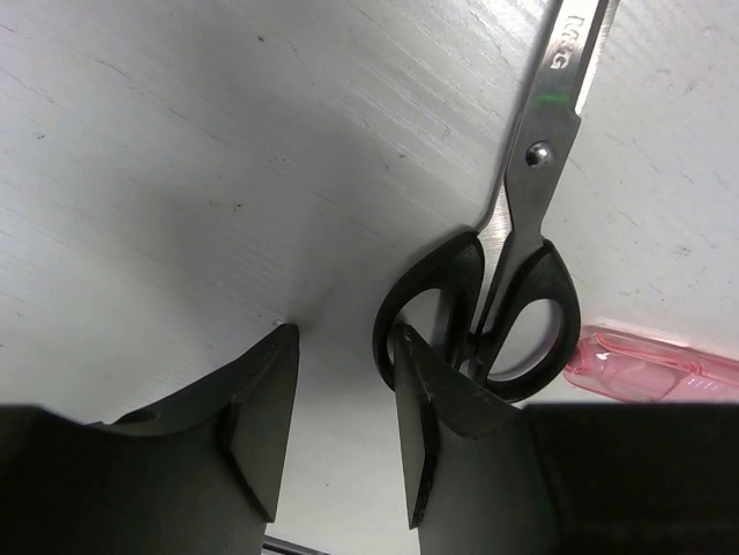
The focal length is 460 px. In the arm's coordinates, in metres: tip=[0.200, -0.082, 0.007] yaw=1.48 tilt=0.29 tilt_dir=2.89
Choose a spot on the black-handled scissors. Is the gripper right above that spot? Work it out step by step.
Black-handled scissors: pixel (522, 221)
Where the gripper would land: (344, 332)
Error right in the picture ~ 0.048 m
Error up in the picture ~ 0.043 m
Picture right, in the arm's axes = (cos(yaw), sin(yaw)) = (cos(1.48), sin(1.48)) = (0.091, 0.996)
Picture up, in the arm's axes = (-sin(yaw), cos(yaw)) = (-0.996, 0.091)
Move = error right * picture right + error up * picture up = 0.048 * (0.091, 0.996) + 0.043 * (-0.996, 0.091) = (-0.038, 0.052) m
Goal = tip + move = (0.200, -0.082) + (-0.038, 0.052) = (0.162, -0.030) m
Distance to move = sqrt((-0.038)**2 + 0.052**2) = 0.064 m
Lined up (within 0.02 m)? 0.064 >= 0.02, so no
